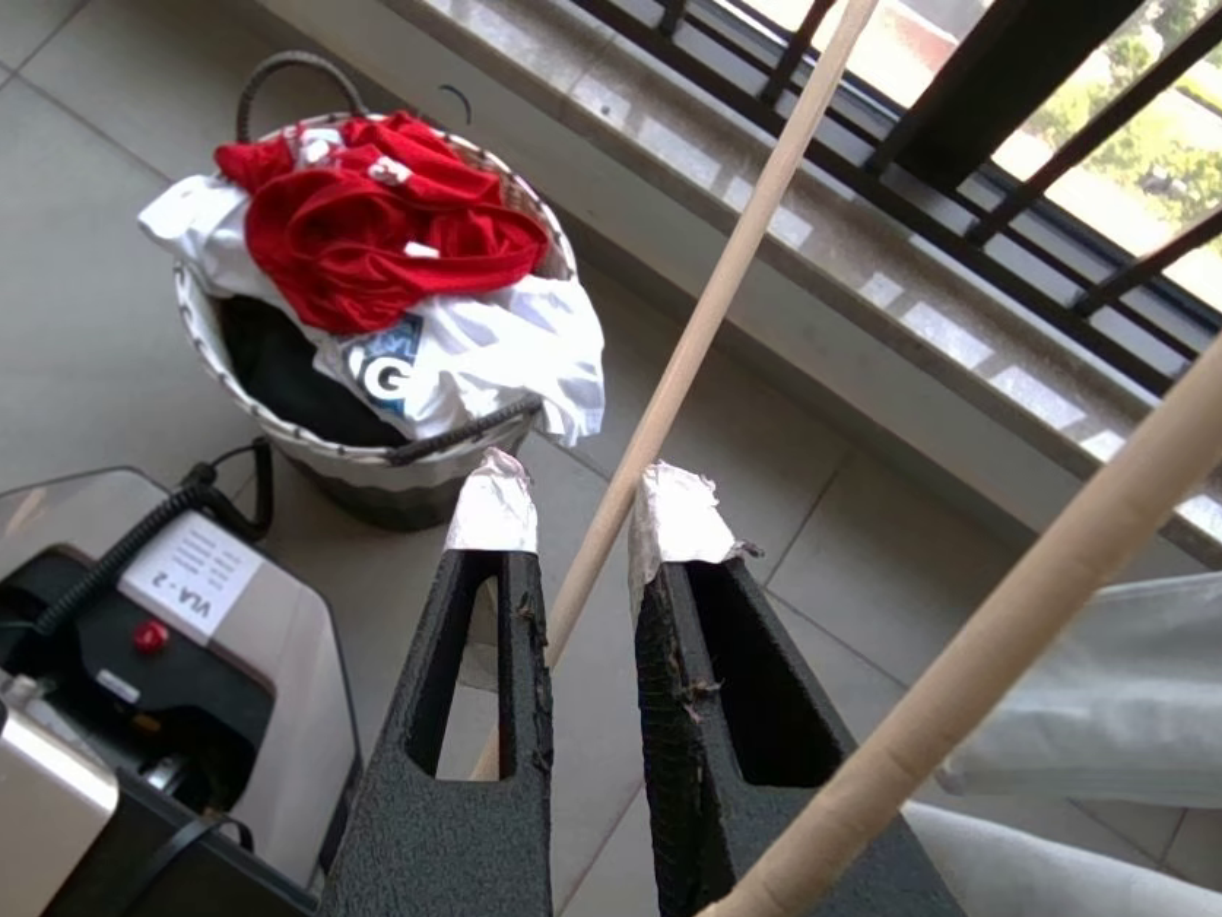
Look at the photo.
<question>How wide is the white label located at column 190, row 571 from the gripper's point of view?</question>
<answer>That'd be about 97 millimeters.</answer>
